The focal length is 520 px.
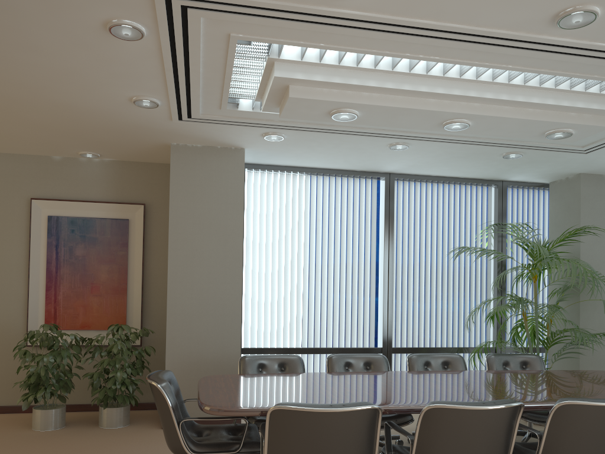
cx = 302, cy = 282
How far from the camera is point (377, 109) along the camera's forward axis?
3.93 metres

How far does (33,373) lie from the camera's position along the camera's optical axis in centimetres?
526

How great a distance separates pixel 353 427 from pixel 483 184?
5195 mm

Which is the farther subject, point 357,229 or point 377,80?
point 357,229

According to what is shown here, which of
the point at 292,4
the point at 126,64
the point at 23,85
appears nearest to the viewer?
the point at 292,4

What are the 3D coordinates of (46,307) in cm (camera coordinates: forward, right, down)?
(614, -301, 29)

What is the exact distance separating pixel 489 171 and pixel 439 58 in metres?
3.44

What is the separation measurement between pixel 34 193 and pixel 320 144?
3.45 meters

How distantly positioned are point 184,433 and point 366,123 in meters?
2.77

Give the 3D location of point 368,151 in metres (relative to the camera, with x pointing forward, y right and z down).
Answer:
(5.77, 0.73, -1.45)

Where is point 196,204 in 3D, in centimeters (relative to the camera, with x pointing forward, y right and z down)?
(562, -114, -84)

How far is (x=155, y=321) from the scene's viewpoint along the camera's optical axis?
641cm

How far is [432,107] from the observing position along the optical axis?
3.94 metres

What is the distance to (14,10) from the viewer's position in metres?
2.97

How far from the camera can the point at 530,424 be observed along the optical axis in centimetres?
516

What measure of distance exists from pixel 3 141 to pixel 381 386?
4775 mm

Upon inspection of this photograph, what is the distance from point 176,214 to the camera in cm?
558

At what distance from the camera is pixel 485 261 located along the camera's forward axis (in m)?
7.17

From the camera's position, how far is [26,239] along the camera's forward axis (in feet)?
20.2

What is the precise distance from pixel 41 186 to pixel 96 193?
2.05 feet

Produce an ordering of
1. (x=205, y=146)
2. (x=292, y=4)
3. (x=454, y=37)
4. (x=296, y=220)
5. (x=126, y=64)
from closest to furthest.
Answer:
(x=292, y=4), (x=454, y=37), (x=126, y=64), (x=205, y=146), (x=296, y=220)

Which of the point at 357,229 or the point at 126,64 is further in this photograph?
the point at 357,229

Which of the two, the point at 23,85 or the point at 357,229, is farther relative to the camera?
the point at 357,229
